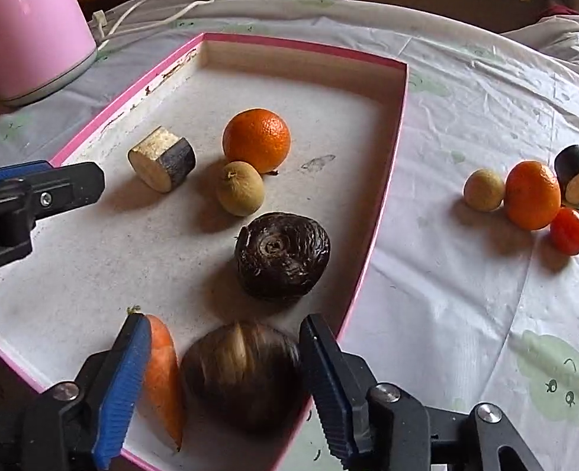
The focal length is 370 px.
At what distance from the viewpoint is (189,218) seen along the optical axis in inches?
7.72

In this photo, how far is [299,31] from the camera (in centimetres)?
35.2

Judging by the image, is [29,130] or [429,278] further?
[29,130]

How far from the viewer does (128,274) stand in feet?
0.569

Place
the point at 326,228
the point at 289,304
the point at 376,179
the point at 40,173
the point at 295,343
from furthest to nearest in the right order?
the point at 376,179 → the point at 326,228 → the point at 289,304 → the point at 295,343 → the point at 40,173

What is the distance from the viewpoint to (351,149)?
0.761 ft

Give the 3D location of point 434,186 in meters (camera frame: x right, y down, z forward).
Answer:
(0.093, -0.030, 0.217)

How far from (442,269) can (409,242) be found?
24 mm

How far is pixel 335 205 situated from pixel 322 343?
0.365 feet

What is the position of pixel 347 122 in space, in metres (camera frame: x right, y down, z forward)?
(0.043, -0.079, 0.250)

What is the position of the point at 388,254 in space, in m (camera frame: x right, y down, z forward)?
(0.052, 0.010, 0.186)

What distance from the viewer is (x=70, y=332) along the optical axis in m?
0.152

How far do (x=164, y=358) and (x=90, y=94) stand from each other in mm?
300

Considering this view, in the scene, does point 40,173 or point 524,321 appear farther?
point 524,321

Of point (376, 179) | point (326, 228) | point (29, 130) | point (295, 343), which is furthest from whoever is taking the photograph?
point (29, 130)

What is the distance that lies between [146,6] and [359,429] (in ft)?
2.053

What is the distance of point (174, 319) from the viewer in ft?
0.525

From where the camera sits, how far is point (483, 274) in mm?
178

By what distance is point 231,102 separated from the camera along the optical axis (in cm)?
26.6

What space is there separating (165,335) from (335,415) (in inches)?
3.32

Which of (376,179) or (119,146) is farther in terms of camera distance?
(119,146)

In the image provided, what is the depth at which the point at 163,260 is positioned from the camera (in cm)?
17.9

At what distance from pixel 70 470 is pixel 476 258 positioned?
200 mm
